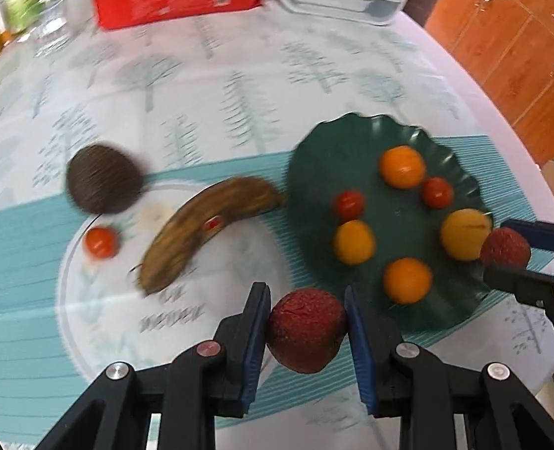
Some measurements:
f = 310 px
The red lychee at <306, 330> further away than the white mat at <116, 326>? True or false?
Answer:
false
Depth reading at the surface at <195, 86>? In m, please.
Answer:
0.336 metres
Guess how far the surface at <300, 117> is from the lens. In m, please.
Answer:
0.337 metres
Is the surface at <282, 253> set back farther from the camera than the surface at <402, 327>? True or false?
Answer:
true
Relative to the camera, is the surface at <272, 131> nearer than the surface at <425, 249>? True or false?
Answer:
false
Estimate how far from the lens the surface at <204, 274> is. In m, please.
Answer:
0.241 metres
Taking depth into account, what's the distance between the red lychee at <306, 330> and the white mat at <116, 326>? In m, please.
Answer:
0.182 metres
Find the distance between the surface at <425, 249> and the surface at <195, 86>. In m, please.
Answer:
0.319 metres
